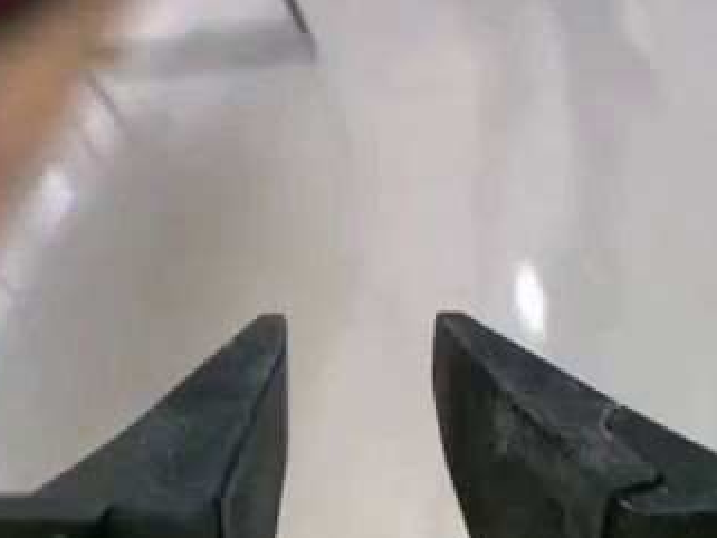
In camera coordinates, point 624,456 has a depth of 7 centimetres.
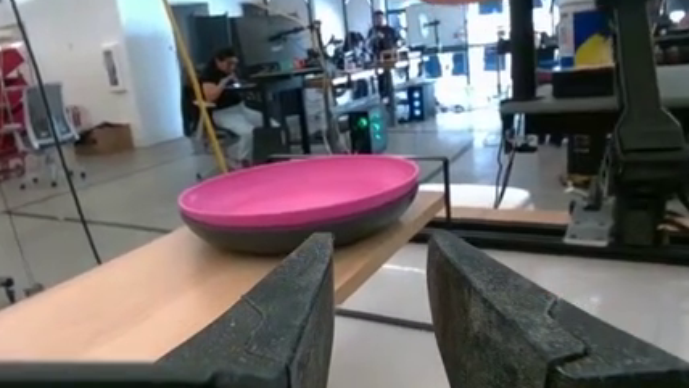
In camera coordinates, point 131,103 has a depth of 544 centimetres.
